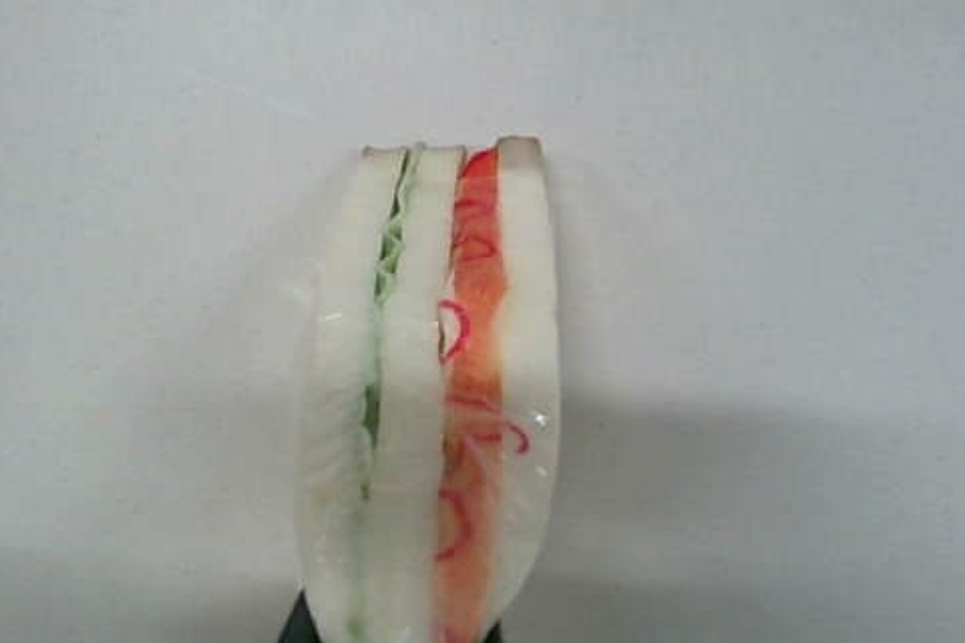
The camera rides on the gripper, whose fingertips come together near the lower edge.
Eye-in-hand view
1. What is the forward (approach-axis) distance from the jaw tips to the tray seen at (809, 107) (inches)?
2.3 inches
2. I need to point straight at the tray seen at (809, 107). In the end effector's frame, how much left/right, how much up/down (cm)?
10.4 centimeters to the right, 11.6 centimeters up
